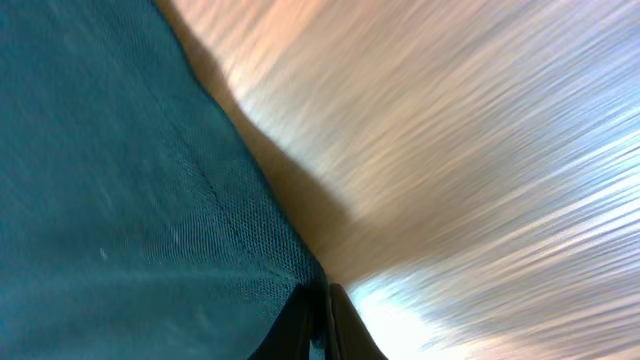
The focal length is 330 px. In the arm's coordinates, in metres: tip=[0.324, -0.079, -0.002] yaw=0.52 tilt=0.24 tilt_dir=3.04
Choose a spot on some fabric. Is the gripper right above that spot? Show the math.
Fabric: pixel (156, 259)
Going straight down, the gripper lands at: (322, 280)
Offset right in the picture: about -0.064 m
Offset up in the picture: about -0.003 m
Picture right, in the arm's axes = (cos(yaw), sin(yaw)) = (cos(0.52), sin(0.52)) = (0.868, 0.497)
Picture up, in the arm's axes = (-sin(yaw), cos(yaw)) = (-0.497, 0.868)
Move = offset right * picture right + offset up * picture up = -0.064 * (0.868, 0.497) + (-0.003) * (-0.497, 0.868) = (-0.054, -0.034) m
Goal = tip + move = (0.324, -0.079) + (-0.054, -0.034) = (0.270, -0.113) m
Distance to move = sqrt((-0.054)^2 + (-0.034)^2) = 0.064 m
Lined up (within 0.02 m)? 0.064 >= 0.02, so no
